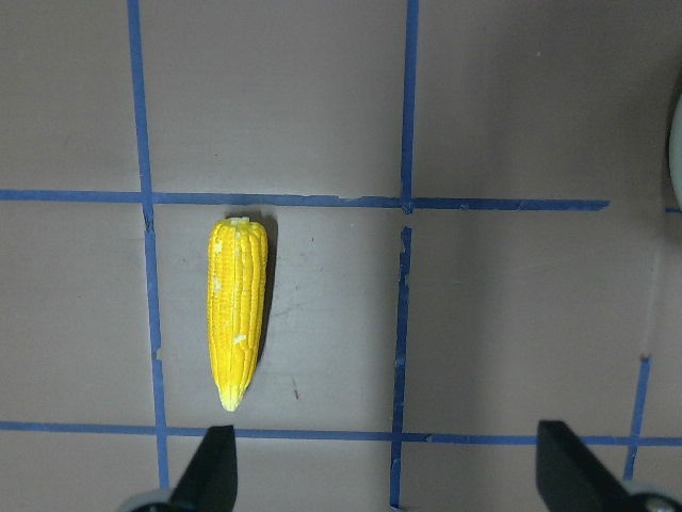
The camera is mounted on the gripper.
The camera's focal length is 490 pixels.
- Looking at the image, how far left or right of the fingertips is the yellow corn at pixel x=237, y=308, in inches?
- left: 4.2 in
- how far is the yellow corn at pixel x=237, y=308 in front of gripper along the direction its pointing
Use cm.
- ~26.7 cm
